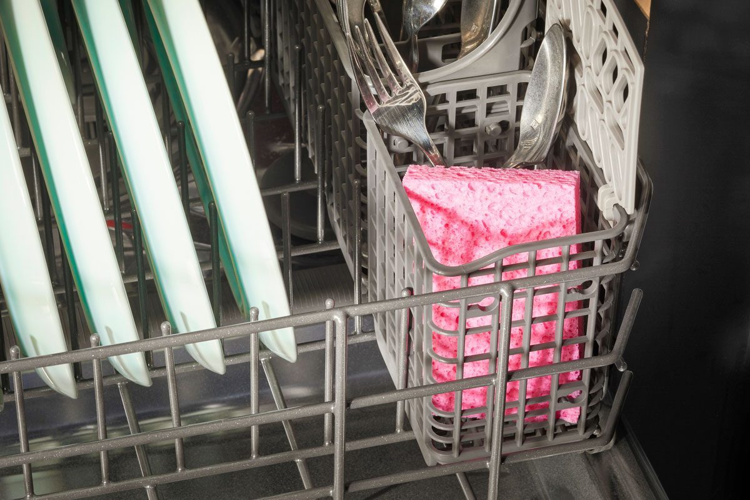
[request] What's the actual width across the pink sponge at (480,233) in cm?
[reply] About 6.6 centimeters.
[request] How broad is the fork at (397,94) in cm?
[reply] About 2.6 centimeters.
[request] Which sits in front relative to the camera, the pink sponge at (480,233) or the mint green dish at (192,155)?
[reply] That's the pink sponge.
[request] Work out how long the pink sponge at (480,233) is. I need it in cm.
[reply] That's around 11.4 centimeters.
